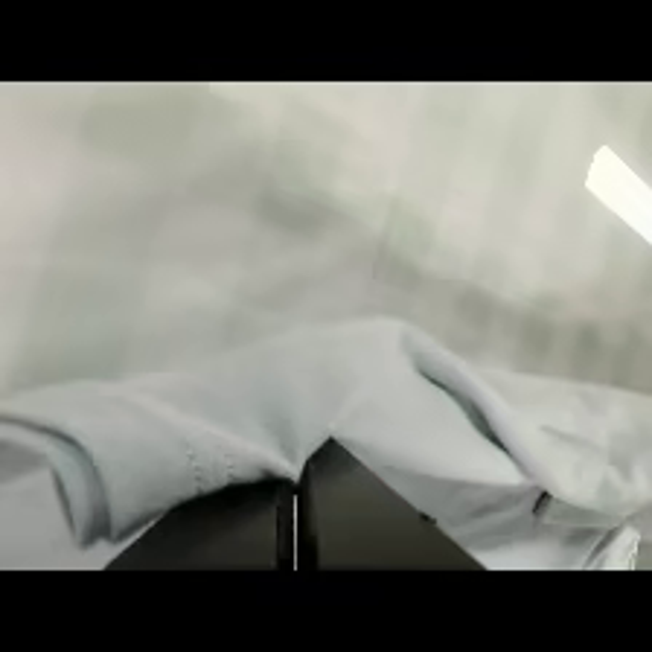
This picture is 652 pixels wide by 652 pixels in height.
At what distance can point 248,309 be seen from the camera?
0.292 meters

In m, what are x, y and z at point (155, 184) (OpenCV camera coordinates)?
(-0.054, -0.055, 0.254)

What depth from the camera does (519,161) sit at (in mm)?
402

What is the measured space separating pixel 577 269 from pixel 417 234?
17.3 cm

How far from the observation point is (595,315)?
50.2 centimetres

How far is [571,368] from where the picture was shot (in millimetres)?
493

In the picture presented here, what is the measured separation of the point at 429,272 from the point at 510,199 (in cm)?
7.9

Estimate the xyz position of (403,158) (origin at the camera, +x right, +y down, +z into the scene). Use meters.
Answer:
(0.048, -0.086, 0.338)

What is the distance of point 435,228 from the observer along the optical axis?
1.192ft

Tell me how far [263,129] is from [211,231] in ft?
0.155

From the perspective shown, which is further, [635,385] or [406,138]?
[635,385]

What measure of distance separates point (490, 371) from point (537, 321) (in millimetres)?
55

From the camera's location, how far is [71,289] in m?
0.240

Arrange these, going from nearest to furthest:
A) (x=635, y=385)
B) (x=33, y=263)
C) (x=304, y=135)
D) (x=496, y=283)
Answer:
(x=33, y=263) → (x=304, y=135) → (x=496, y=283) → (x=635, y=385)

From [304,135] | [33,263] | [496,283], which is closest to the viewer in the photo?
[33,263]

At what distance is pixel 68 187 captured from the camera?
0.764ft

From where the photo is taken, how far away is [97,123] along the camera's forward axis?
0.236 m

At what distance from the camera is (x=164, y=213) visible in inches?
10.17

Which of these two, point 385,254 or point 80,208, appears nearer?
point 80,208

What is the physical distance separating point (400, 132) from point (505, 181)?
0.094m

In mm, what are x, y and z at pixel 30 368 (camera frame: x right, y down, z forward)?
(-92, 10, 235)

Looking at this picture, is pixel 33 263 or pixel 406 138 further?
pixel 406 138
